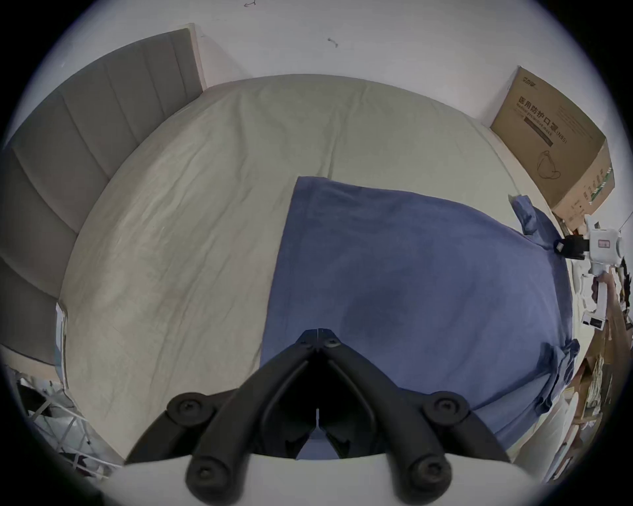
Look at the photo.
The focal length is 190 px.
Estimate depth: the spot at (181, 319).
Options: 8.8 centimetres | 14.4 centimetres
14.4 centimetres

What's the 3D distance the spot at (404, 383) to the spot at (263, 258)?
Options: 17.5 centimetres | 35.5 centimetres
17.5 centimetres

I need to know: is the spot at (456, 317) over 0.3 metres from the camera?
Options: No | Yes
No

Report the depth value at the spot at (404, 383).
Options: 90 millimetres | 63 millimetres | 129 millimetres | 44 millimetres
129 millimetres

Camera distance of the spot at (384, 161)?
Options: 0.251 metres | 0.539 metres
0.251 metres

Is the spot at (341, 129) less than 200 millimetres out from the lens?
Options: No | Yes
No

